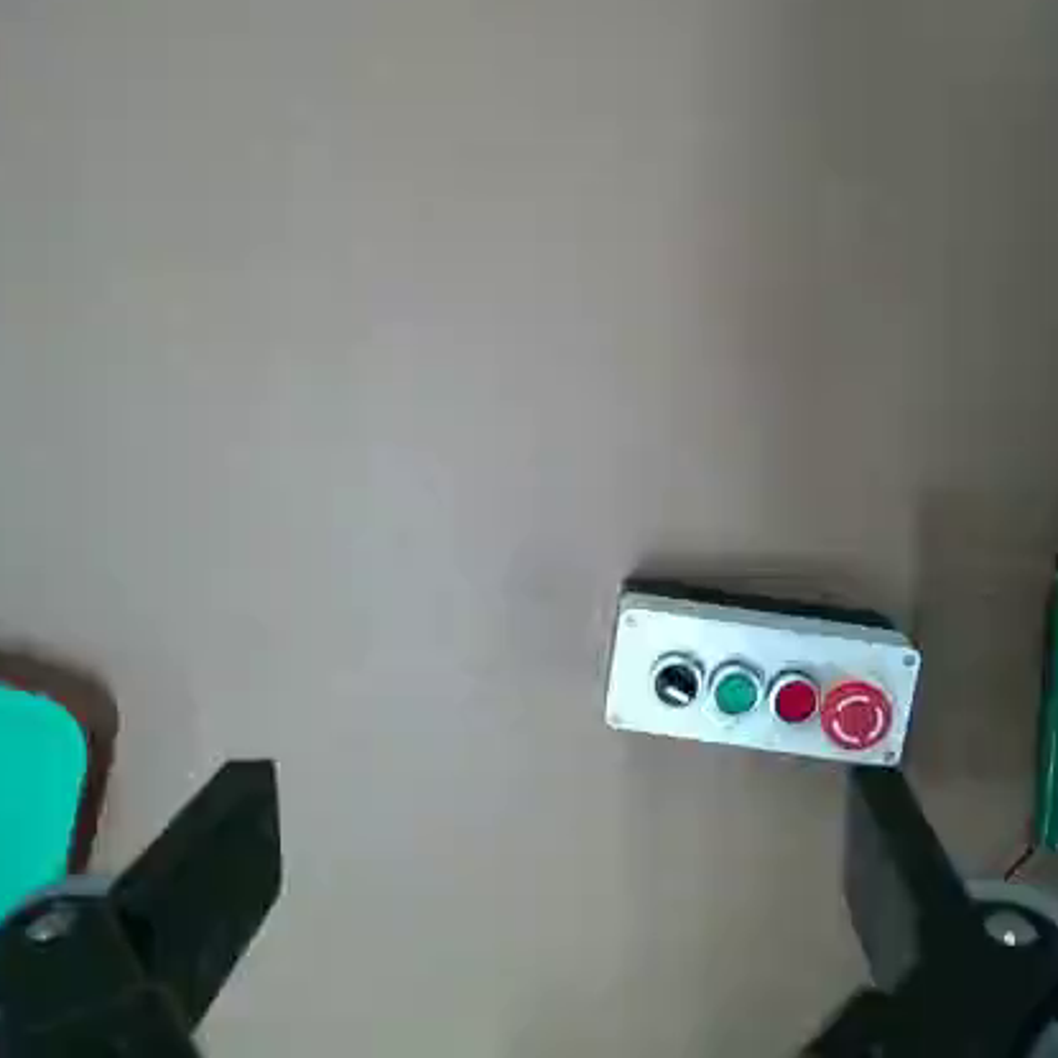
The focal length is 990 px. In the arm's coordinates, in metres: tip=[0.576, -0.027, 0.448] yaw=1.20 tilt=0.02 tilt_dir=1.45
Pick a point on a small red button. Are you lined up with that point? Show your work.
Small red button: at (857, 712)
Where the gripper would land: (604, 454)
Error right in the image ≈ 0.138 m
Error up in the image ≈ -0.133 m
Image right, in the arm's axes = (cos(yaw), sin(yaw)) = (cos(1.20), sin(1.20)) = (0.362, 0.932)
Image up, in the arm's axes = (-sin(yaw), cos(yaw)) = (-0.932, 0.362)
Move = error right * image right + error up * image up = 0.138 * (0.362, 0.932) + (-0.133) * (-0.932, 0.362) = (0.174, 0.080) m
Goal = tip + move = (0.576, -0.027) + (0.174, 0.080) = (0.750, 0.053) m
Length of the move = sqrt(0.174^2 + 0.080^2) = 0.192 m
Lined up (within 0.02 m)? 0.192 >= 0.02, so no
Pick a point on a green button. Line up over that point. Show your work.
Green button: at (738, 689)
Where the gripper would land: (604, 454)
Error right in the image ≈ 0.073 m
Error up in the image ≈ -0.123 m
Image right, in the arm's axes = (cos(yaw), sin(yaw)) = (cos(1.20), sin(1.20)) = (0.362, 0.932)
Image up, in the arm's axes = (-sin(yaw), cos(yaw)) = (-0.932, 0.362)
Move = error right * image right + error up * image up = 0.073 * (0.362, 0.932) + (-0.123) * (-0.932, 0.362) = (0.141, 0.024) m
Goal = tip + move = (0.576, -0.027) + (0.141, 0.024) = (0.717, -0.003) m
Length of the move = sqrt(0.141^2 + 0.024^2) = 0.143 m
Already lined up (within 0.02 m)? 0.143 >= 0.02, so no
